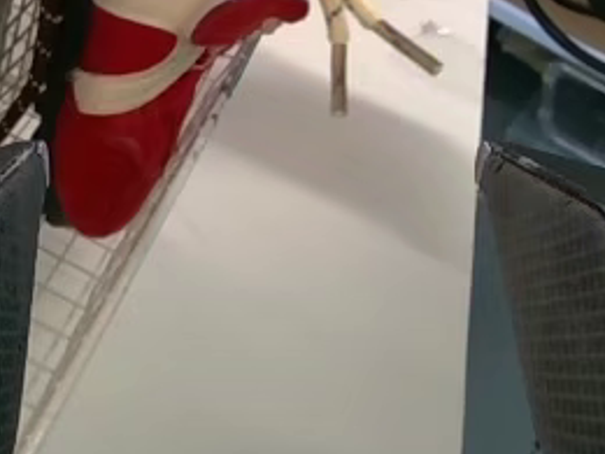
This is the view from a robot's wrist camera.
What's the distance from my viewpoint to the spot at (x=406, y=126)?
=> Approx. 49.3 centimeters
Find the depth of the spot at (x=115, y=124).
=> Approx. 22.5 centimeters
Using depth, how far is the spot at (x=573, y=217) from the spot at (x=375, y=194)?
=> Approx. 36.4 centimeters
